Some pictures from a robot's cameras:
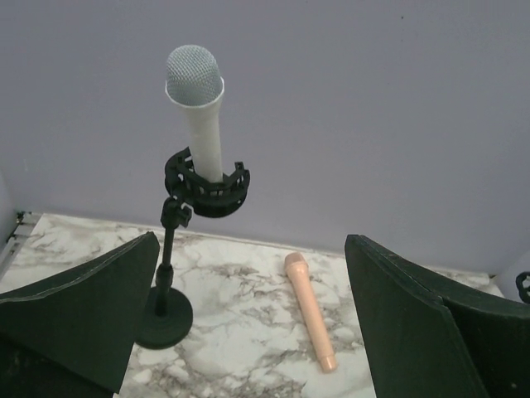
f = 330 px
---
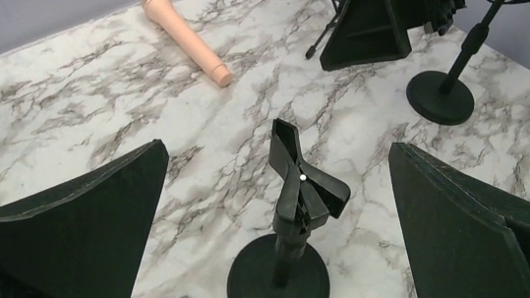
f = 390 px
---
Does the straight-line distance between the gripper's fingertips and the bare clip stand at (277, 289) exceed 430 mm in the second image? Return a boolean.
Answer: false
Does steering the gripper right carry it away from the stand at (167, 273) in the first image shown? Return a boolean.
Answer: true
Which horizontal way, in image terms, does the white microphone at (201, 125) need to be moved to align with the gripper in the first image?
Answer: right
